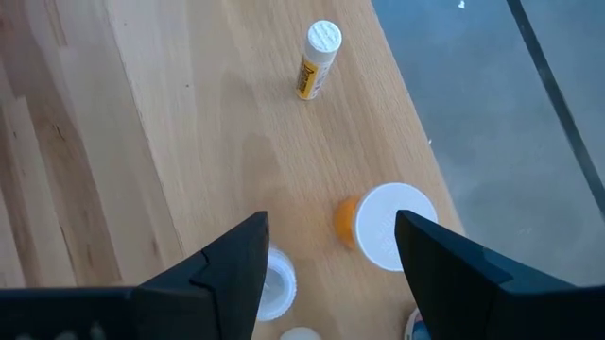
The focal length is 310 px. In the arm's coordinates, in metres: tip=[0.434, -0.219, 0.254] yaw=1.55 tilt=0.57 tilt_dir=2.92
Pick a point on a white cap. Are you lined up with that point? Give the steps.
White cap: pixel (391, 197)
Going straight down, the gripper lands at: (302, 226)
Error right in the picture ≈ 0.040 m
Error up in the picture ≈ 0.014 m
Picture right, in the arm's axes = (cos(yaw), sin(yaw)) = (cos(1.55), sin(1.55)) = (0.021, 1.000)
Picture up, in the arm's axes = (-sin(yaw), cos(yaw)) = (-1.000, 0.021)
Move = error right × picture right + error up × picture up = 0.040 × (0.021, 1.000) + 0.014 × (-1.000, 0.021) = (-0.013, 0.040) m
Target = tip + move = (0.434, -0.219) + (-0.013, 0.040) = (0.421, -0.179) m
Distance to move = √((-0.013)² + 0.040²) = 0.042 m
Lined up (within 0.02 m)? 0.042 ≥ 0.02, so no
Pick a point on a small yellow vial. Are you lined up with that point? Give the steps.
Small yellow vial: pixel (324, 36)
Going straight down, the gripper lands at: (302, 226)
Error right in the picture ≈ 0.002 m
Error up in the picture ≈ 0.097 m
Picture right, in the arm's axes = (cos(yaw), sin(yaw)) = (cos(1.55), sin(1.55)) = (0.021, 1.000)
Picture up, in the arm's axes = (-sin(yaw), cos(yaw)) = (-1.000, 0.021)
Move = error right × picture right + error up × picture up = 0.002 × (0.021, 1.000) + 0.097 × (-1.000, 0.021) = (-0.097, 0.004) m
Target = tip + move = (0.434, -0.219) + (-0.097, 0.004) = (0.337, -0.215) m
Distance to move = √((-0.097)² + 0.004²) = 0.097 m
Lined up (within 0.02 m)? 0.097 ≥ 0.02, so no
